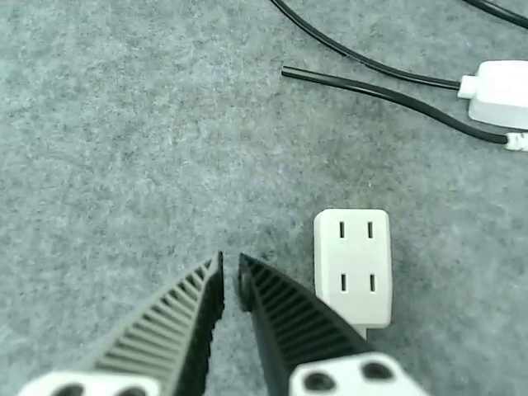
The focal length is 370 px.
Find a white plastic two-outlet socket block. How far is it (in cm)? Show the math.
Location: (351, 237)
Edge pixels: (314, 273), (391, 273)
Size in the image = 391 - 314 = 77 px
Actual size ≈ 3.2 cm
Depth = focal length × actual size / size in the image = 370 × 3.2 / 77 = 15.4 cm
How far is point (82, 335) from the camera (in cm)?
16.2
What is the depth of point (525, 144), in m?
0.196
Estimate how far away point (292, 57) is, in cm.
21.0
